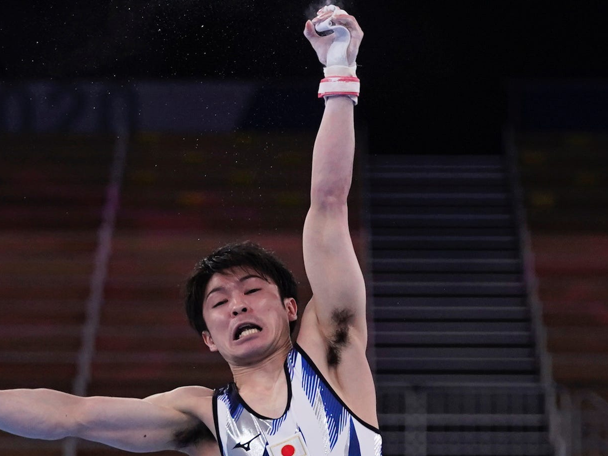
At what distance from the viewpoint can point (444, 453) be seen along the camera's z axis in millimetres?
14529

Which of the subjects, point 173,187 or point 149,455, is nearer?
point 149,455

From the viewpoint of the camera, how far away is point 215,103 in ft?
67.2

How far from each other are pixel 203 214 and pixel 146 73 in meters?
1.58

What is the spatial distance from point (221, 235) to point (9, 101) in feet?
9.21

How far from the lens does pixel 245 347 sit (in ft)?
23.4

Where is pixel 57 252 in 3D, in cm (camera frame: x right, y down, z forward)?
(-254, 25, 2351)

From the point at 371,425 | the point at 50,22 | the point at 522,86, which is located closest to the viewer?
the point at 371,425

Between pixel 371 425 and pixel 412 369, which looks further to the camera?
pixel 412 369

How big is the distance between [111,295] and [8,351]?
201 centimetres

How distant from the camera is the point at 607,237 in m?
23.7

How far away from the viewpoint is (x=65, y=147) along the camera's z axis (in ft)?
81.9

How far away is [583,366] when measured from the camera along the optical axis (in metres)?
20.6

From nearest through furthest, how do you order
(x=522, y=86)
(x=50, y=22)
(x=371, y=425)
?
(x=371, y=425) < (x=50, y=22) < (x=522, y=86)

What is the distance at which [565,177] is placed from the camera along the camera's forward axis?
25.2m

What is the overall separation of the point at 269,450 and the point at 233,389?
479 millimetres

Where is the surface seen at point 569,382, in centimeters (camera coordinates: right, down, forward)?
(233, 136, 2010)

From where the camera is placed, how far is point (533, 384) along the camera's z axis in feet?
46.6

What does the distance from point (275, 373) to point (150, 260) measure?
16.6 m

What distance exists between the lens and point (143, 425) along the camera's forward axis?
7215mm

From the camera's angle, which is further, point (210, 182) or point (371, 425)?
point (210, 182)

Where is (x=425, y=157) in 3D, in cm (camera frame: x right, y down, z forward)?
(131, -76, 2463)

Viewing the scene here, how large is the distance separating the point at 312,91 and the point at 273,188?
9.79ft
